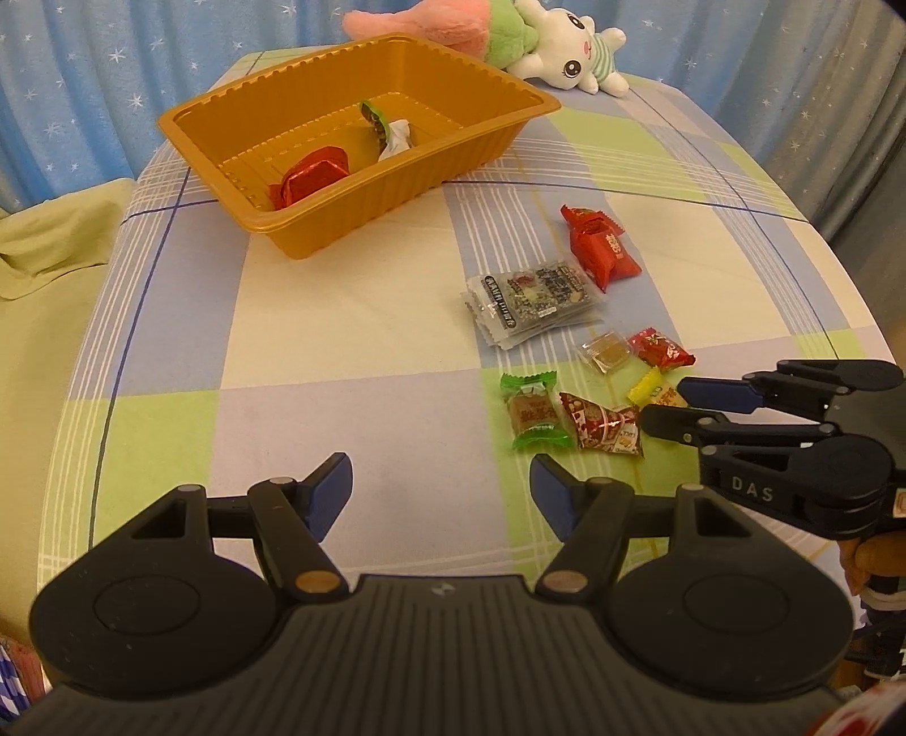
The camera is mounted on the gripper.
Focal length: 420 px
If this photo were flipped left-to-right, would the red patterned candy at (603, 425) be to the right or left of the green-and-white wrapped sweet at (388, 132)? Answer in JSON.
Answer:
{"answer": "left"}
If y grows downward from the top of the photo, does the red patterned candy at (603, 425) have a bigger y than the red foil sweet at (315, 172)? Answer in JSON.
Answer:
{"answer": "yes"}
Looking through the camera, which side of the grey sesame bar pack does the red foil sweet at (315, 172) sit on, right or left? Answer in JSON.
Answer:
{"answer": "left"}
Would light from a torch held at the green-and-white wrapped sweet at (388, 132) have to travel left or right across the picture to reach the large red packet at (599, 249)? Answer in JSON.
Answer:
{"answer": "right"}
